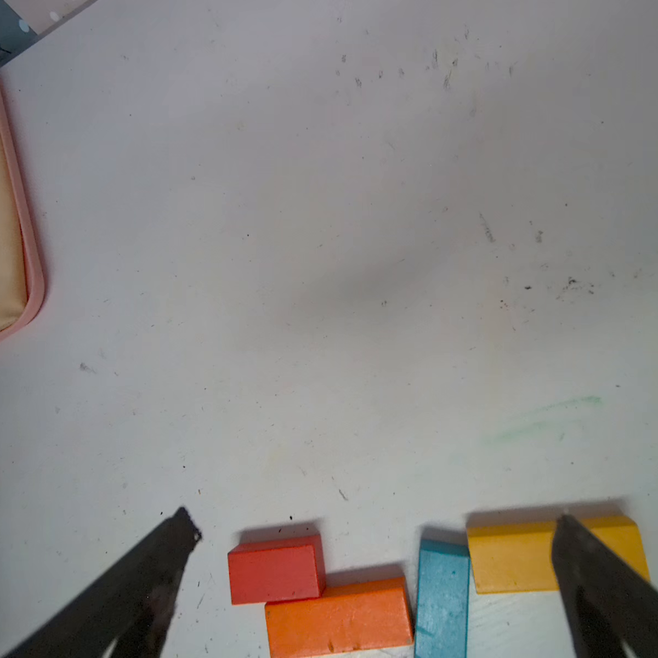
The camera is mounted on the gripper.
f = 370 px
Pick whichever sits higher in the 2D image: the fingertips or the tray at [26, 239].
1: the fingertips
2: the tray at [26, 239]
2
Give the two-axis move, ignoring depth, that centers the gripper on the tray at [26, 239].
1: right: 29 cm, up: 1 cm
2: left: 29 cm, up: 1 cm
2
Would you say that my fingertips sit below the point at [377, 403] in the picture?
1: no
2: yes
2
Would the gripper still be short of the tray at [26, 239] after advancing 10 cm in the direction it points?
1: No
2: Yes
2
